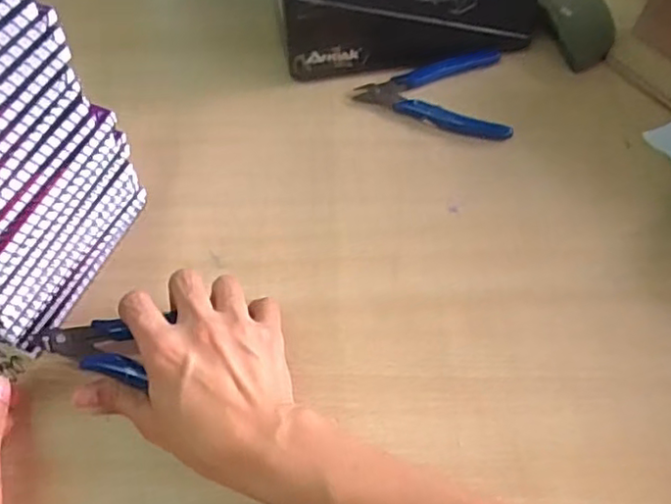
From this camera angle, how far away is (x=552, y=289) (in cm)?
45.6

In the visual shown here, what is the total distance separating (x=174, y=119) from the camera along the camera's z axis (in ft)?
1.730

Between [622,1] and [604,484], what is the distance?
17.48 inches

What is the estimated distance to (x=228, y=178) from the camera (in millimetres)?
499

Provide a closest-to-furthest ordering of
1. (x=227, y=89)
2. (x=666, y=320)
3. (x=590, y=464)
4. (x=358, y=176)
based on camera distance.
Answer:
(x=590, y=464), (x=666, y=320), (x=358, y=176), (x=227, y=89)

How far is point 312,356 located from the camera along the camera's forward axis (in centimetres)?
42.9

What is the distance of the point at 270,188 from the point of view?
0.497 meters

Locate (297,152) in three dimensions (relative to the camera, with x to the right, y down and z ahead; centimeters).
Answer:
(-3.0, -7.9, 51.3)

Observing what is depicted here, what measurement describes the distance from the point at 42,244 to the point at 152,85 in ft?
0.714

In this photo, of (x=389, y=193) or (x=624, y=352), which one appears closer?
(x=624, y=352)

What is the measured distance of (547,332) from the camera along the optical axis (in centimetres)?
43.8

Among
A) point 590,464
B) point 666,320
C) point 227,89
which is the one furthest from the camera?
point 227,89

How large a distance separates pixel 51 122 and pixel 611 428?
381 millimetres

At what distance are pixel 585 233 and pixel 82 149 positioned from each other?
35.2 centimetres

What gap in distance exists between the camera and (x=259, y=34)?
23.98 inches

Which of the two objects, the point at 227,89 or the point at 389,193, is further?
the point at 227,89

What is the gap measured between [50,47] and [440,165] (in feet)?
0.939

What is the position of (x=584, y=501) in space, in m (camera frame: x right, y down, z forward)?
(0.148, 0.148, 0.384)

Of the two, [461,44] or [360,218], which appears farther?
[461,44]

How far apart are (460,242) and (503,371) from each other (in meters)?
0.099

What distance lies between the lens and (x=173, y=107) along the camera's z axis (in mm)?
535

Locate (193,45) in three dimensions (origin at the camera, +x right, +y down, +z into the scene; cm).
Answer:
(-13.4, -19.5, 61.2)

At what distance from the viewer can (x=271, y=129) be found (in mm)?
525
